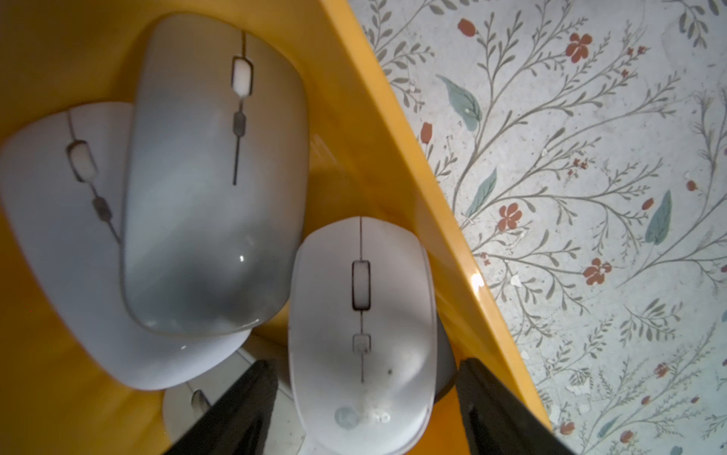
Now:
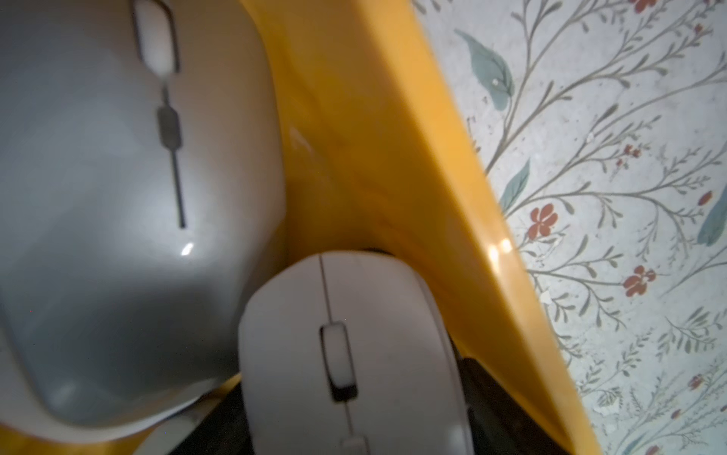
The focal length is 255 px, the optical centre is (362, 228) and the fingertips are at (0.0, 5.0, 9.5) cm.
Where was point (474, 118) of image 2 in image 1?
[451, 136]
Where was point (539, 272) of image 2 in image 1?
[509, 259]
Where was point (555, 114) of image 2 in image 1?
[514, 134]
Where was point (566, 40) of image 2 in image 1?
[520, 81]
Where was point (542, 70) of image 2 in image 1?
[503, 102]
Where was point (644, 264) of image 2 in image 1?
[600, 257]
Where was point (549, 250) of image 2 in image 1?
[517, 240]
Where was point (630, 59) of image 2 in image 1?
[571, 95]
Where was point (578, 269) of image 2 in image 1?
[542, 258]
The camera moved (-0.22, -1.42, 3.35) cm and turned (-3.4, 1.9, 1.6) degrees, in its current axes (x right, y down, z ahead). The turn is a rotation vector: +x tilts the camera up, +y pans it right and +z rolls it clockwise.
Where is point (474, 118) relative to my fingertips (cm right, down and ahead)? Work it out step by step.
In image 1: (451, 136)
Lens distortion: small
Without the rotation = (451, 136) rotated by (3.4, -1.9, -1.6) degrees = (441, 117)
Parallax in x = 441 − 474 = -33 px
Pixels from centre = 441 − 362 = 79 px
Depth = (focal length × move right − pixels from centre × move ahead) ÷ parallax = (255 × (-0.22) − 79 × 3.35) ÷ (-33) = (-56.1 − 264.65) ÷ (-33) = -320.75 ÷ (-33) = 9.7 cm
Right of the camera ≈ 4.3 cm
Down from the camera ≈ -3.9 cm
From the fingertips = (right, down, depth) − fingertips = (4.3, -3.9, 9.7) − (0.0, 5.0, 9.5) = (4.3, -8.9, 0.2) cm
Would the fingertips close on that exact spot? no
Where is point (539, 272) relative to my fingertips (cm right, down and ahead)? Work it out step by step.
In image 1: (509, 259)
Lens distortion: small
Without the rotation = (509, 259) rotated by (3.4, -1.9, -1.6) degrees = (498, 239)
Parallax in x = 498 − 539 = -41 px
Pixels from centre = 498 − 362 = 136 px
Depth = (focal length × move right − pixels from centre × move ahead) ÷ parallax = (255 × (-0.22) − 136 × 3.35) ÷ (-41) = (-56.1 − 455.6) ÷ (-41) = -511.7 ÷ (-41) = 12.5 cm
Right of the camera ≈ 8.7 cm
Down from the camera ≈ 2.0 cm
From the fingertips = (right, down, depth) − fingertips = (8.7, 2.0, 12.5) − (0.0, 5.0, 9.5) = (8.7, -3.0, 3.0) cm
Would the fingertips close on that exact spot? no
